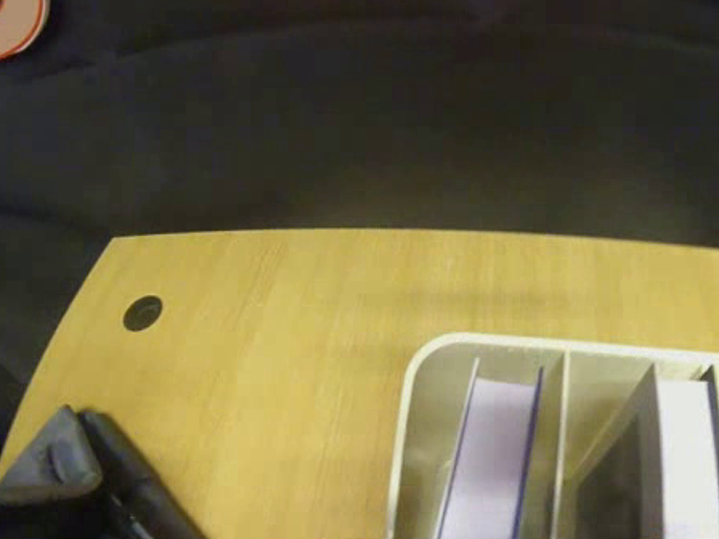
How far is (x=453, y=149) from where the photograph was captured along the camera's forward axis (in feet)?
1.497

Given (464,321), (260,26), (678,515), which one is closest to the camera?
(678,515)

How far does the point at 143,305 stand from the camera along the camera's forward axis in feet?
2.012

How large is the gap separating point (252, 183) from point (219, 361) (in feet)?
0.718

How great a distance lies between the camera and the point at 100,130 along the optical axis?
0.489 metres

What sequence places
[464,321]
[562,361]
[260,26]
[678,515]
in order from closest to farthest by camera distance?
[678,515], [562,361], [260,26], [464,321]

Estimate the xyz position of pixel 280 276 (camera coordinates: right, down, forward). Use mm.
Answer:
(-92, 7, 595)

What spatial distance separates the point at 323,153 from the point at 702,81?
344 mm

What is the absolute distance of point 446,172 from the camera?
48.7cm

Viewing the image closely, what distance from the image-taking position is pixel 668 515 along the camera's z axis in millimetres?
139

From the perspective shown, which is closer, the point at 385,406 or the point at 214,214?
the point at 385,406

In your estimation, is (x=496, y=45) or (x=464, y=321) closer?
(x=496, y=45)

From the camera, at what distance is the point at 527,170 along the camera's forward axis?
0.459 meters

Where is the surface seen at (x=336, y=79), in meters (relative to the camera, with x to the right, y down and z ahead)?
(-0.027, -0.181, 0.406)

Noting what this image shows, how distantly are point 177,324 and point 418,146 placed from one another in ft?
1.138

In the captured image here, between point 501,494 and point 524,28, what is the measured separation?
1.117ft

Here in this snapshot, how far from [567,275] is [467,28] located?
0.315m

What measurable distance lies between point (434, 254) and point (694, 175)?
29.4cm

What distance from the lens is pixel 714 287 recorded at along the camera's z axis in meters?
0.469

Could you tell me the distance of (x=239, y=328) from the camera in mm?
551

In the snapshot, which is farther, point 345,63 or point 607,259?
point 607,259

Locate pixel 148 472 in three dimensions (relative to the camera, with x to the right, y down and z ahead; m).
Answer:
(-0.208, 0.199, 0.419)

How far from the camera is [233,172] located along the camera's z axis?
0.547 metres
